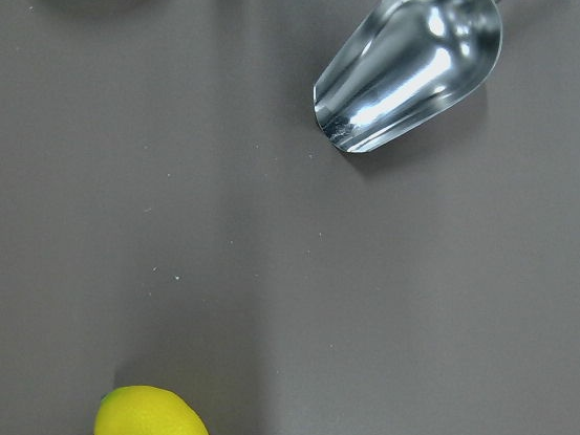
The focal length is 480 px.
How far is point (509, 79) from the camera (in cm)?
38.3
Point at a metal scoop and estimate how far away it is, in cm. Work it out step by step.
Position in the image: (407, 67)
Edge pixels: (366, 18), (459, 101)
Apparent size = sqrt((459 - 366)^2 + (101 - 18)^2) = 125 px
Real size: about 9.3 cm
Depth = focal length * real size / apparent size = 480 * 9.3 / 125 = 35.7 cm
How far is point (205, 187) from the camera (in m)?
0.387
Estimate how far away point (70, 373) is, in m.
0.381
